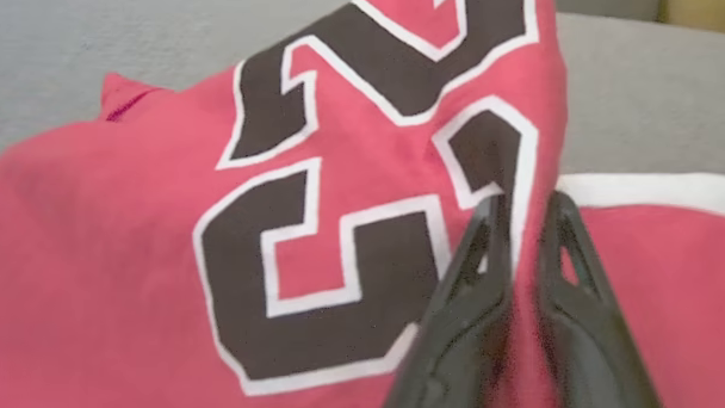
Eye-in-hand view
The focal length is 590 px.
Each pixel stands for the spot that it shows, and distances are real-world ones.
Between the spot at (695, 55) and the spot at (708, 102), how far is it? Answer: 43 mm
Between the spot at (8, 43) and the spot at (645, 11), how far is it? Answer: 395 mm
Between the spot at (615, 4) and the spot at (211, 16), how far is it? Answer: 279 mm
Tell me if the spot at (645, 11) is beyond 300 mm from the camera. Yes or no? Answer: yes
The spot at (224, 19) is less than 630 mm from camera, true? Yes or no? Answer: yes
